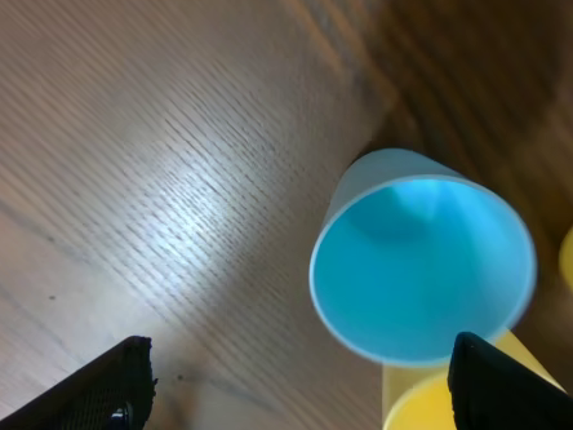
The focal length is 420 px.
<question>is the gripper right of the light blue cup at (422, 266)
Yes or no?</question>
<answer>no</answer>
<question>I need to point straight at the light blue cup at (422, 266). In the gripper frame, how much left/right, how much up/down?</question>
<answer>right by 2.5 inches / down by 1.7 inches</answer>
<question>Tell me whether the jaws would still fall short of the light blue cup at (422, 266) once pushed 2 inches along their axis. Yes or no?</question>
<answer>yes</answer>
